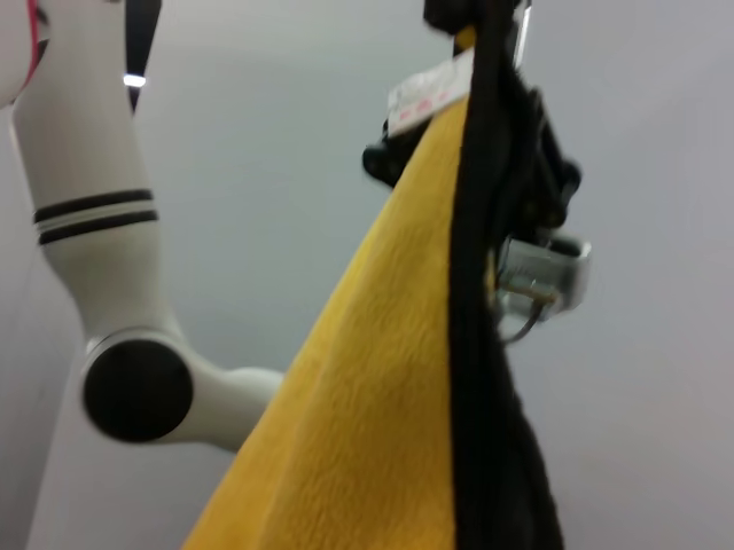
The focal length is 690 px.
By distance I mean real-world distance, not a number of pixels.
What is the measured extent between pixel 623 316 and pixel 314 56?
1.382 feet

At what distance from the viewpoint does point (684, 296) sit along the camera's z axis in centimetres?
71.3

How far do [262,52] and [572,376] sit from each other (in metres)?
0.469

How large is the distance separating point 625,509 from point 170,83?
2.090 feet

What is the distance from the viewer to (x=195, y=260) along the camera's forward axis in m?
0.716

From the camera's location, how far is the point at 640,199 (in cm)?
72.7

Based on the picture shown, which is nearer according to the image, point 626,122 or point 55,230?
point 55,230

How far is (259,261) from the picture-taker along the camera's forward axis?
715 mm

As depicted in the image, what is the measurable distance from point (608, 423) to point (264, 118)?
47.1 centimetres

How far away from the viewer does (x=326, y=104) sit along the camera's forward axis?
737 mm

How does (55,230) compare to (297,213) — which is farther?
(297,213)

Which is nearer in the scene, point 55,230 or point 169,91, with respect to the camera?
point 55,230

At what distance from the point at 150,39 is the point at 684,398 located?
2.182 feet

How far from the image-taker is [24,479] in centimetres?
71.9

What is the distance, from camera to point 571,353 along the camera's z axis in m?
0.704

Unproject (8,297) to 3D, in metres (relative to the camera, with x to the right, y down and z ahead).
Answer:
(-0.389, 0.021, 0.744)

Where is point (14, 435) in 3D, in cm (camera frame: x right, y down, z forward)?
(-37.3, 16.5, 72.6)

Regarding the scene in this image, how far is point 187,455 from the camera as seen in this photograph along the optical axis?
2.279 ft

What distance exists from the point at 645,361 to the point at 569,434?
10.7cm

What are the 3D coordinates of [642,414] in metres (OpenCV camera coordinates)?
(0.266, 0.137, 0.697)

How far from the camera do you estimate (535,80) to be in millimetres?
743
